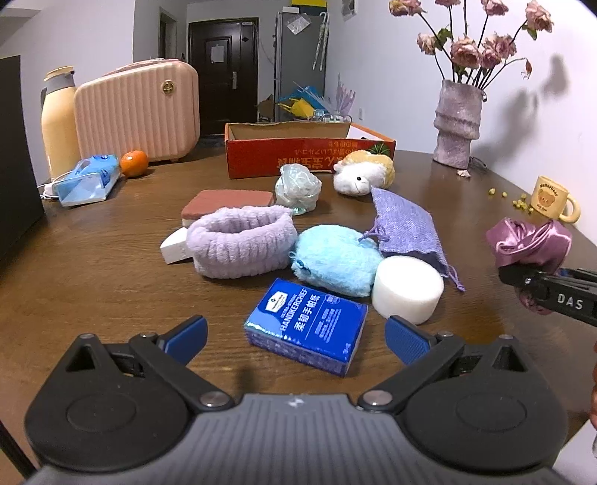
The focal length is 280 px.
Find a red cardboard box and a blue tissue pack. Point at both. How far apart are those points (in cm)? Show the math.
Red cardboard box: pixel (299, 149), depth ≈ 47.3 cm
Blue tissue pack: pixel (306, 327), depth ≈ 17.9 cm
Difference in the image plane ≈ 22.7 cm
Depth difference = 47.3 - 17.9 = 29.4 cm
Straight-line distance = sqrt(difference in the image plane^2 + depth difference^2) = sqrt(22.7^2 + 29.4^2) = 37.1 cm
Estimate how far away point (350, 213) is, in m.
0.38
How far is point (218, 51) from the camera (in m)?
3.68
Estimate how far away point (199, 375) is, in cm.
17.0
